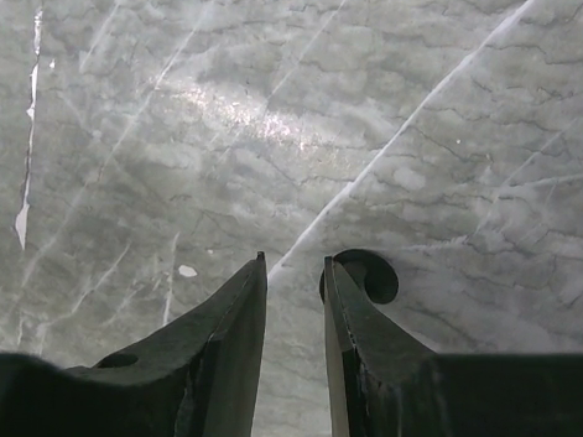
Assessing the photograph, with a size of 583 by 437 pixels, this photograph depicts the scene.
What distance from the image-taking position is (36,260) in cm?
23.2

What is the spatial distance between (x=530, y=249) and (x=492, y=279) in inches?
0.61

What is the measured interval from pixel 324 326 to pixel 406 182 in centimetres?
6.2

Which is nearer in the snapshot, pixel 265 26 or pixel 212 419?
pixel 212 419

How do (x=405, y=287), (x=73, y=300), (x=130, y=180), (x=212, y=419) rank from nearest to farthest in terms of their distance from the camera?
1. (x=212, y=419)
2. (x=405, y=287)
3. (x=130, y=180)
4. (x=73, y=300)

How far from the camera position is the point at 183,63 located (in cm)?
17.2

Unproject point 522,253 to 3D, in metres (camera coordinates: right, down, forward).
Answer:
(0.073, 0.011, 0.150)

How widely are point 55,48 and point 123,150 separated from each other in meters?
0.047

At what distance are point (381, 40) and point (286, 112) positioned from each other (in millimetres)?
39

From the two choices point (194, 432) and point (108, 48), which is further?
point (108, 48)

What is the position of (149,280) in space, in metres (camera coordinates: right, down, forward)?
(-0.060, 0.026, 0.210)

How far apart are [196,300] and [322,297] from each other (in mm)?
57

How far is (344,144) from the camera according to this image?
16.0cm

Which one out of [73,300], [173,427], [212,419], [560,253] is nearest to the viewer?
[173,427]

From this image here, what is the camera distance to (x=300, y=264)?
0.592 feet

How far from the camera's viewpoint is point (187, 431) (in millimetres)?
66

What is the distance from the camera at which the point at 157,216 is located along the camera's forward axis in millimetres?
198

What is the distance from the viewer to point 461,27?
0.448ft

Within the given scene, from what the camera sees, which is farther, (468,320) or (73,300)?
(73,300)

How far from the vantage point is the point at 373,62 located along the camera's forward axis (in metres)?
0.148

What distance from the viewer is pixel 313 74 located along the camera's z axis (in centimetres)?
15.6

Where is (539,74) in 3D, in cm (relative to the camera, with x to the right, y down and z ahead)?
(7.0, -4.0, 13.3)

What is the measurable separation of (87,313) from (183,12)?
144 mm
